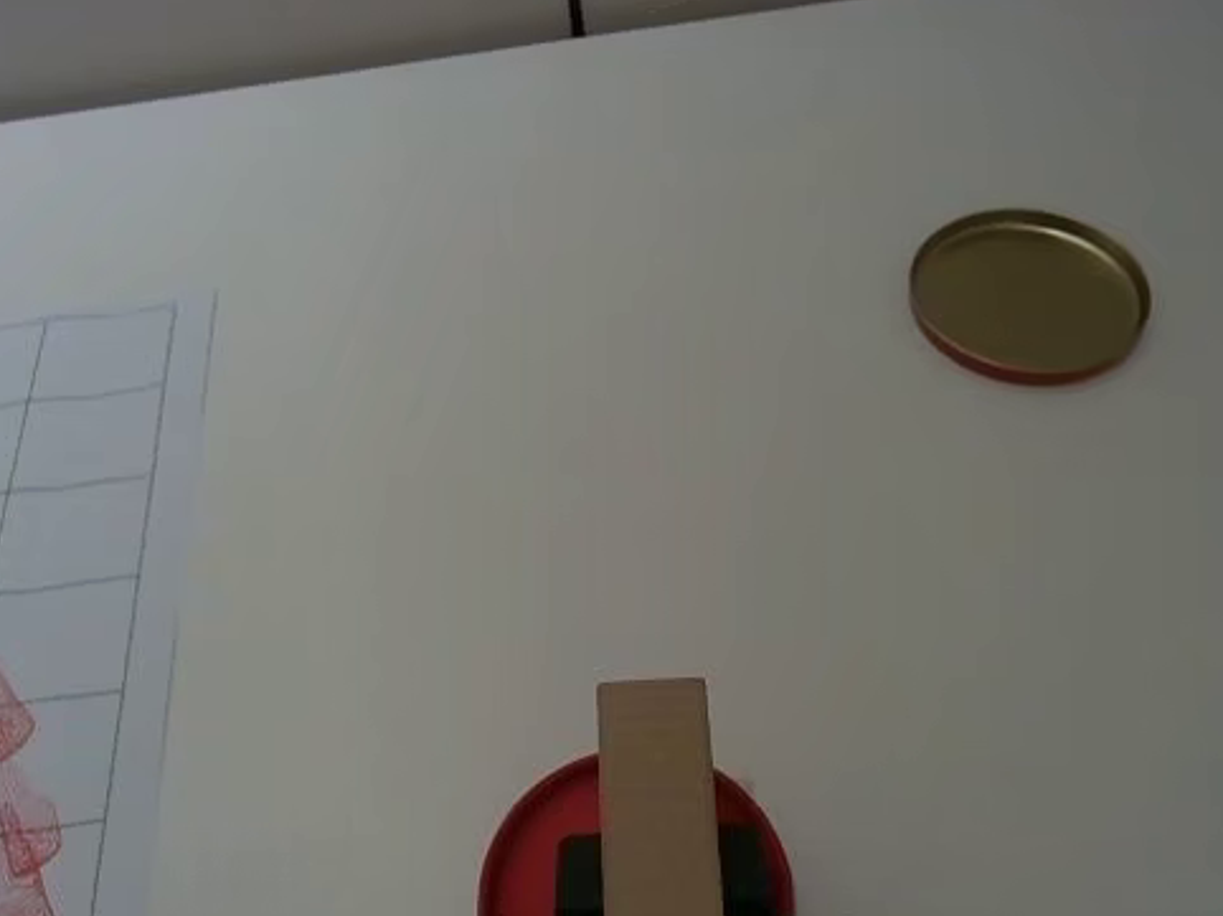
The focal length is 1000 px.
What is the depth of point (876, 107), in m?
0.34
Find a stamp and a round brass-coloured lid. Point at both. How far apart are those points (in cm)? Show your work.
Stamp: pixel (658, 823), depth: about 15.9 cm
Round brass-coloured lid: pixel (1033, 298), depth: about 29.2 cm
Offset across the image: about 16.9 cm
Depth offset = 29.2 - 15.9 = 13.3 cm
Distance = sqrt(offset across the image^2 + depth offset^2) = sqrt(16.9^2 + 13.3^2) = 21.5 cm
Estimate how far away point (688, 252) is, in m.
0.31
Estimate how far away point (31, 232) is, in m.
0.32
